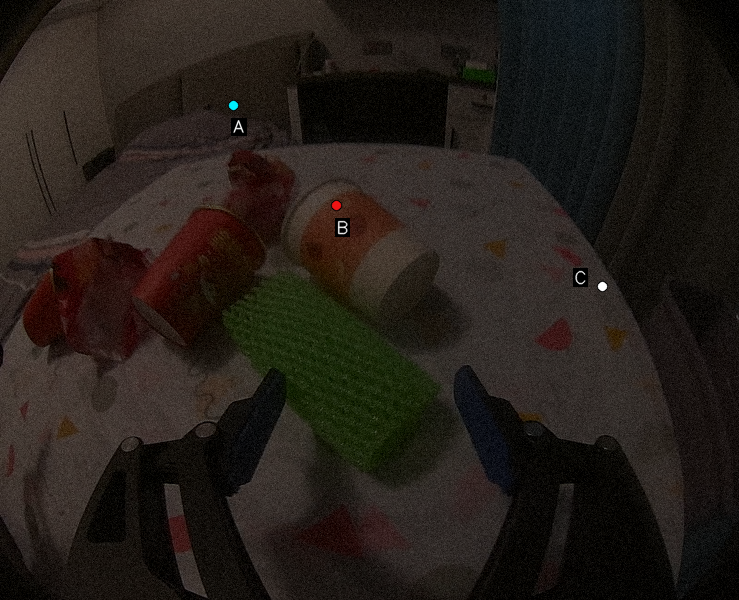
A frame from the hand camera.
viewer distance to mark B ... 159 mm
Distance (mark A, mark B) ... 1718 mm
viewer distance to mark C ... 199 mm
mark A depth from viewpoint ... 1240 mm
